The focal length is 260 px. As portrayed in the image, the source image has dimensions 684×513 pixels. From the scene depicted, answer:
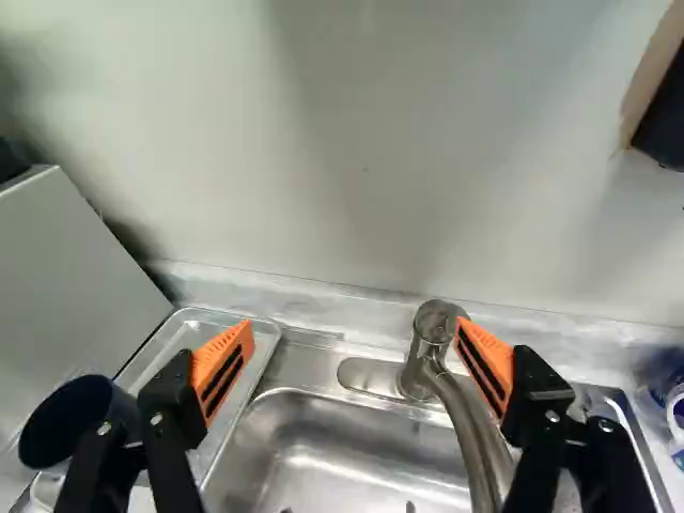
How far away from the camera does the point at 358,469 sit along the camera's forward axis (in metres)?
0.496

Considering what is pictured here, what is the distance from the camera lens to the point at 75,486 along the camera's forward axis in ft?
0.260

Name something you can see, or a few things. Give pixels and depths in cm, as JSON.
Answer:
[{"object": "faucet", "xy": [432, 353], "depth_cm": 30.2}, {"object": "tray", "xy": [184, 335], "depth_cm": 50.6}]

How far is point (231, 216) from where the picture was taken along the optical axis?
401 millimetres

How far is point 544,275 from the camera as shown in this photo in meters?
0.348

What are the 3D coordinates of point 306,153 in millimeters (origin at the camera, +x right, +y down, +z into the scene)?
(-54, -136, 304)

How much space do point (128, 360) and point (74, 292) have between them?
0.159 m

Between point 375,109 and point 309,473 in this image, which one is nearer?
point 375,109

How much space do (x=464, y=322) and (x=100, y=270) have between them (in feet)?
1.610

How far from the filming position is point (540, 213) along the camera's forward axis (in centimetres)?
29.2

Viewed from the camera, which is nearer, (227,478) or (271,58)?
(271,58)

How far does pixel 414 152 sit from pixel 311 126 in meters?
0.116

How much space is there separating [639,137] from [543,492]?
0.304 meters

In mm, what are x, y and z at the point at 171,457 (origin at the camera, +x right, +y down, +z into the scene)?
(-64, 68, 90)

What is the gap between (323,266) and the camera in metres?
0.433

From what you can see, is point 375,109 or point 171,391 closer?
point 171,391

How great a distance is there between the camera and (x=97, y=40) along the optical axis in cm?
26.4

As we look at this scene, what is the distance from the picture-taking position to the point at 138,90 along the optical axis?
29.5 centimetres
